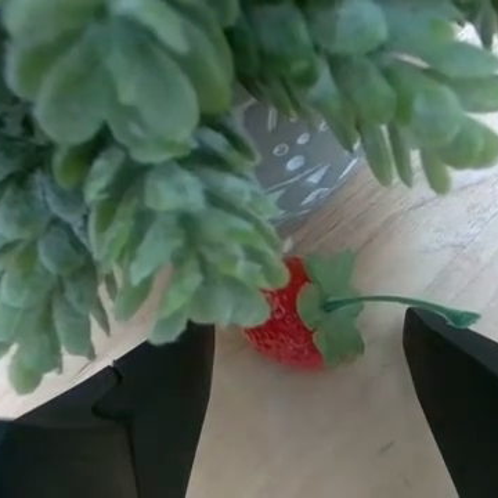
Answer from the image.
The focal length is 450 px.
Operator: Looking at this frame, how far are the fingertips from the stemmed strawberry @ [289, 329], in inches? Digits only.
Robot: 0.2
